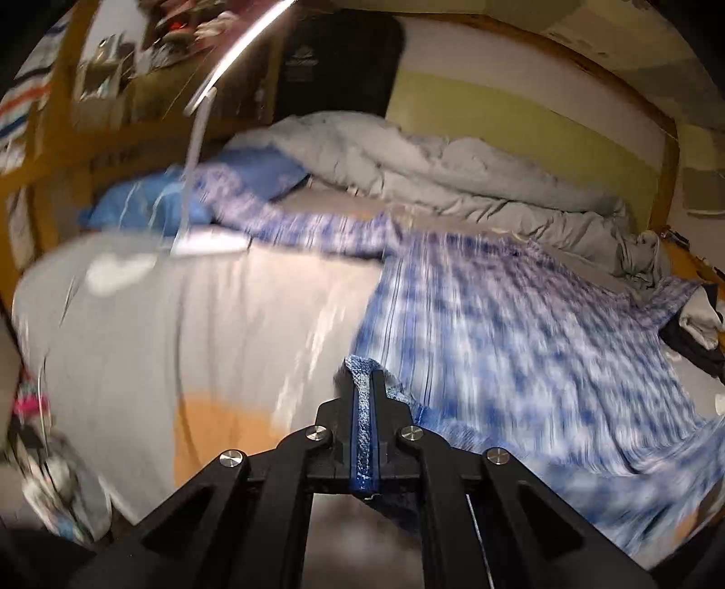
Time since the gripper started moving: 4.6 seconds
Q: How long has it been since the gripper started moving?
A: 4.6 seconds
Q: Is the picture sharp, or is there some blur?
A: There is noticeable blur across much of the picture.
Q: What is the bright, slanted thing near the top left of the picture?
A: It is a lit lamp with a long, thin light bar.
Q: Estimate, in the real 3D scene, the distance from the bed near (159, 317) to the blue plaid shirt near (499, 317). Use a full sentence.
A: The Euclidean distance from the bed near (159, 317) to the blue plaid shirt near (499, 317) measures 42.5 centimeters.
Q: Has the bed near (159, 317) got more than 20 centimeters of space between it and the camera?
A: Yes.
Q: Range to the spot at (219, 458)? Tell me briefly.
A: The camera depth at the spot at (219, 458) is 6.3 centimeters.
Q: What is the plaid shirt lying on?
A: A bed
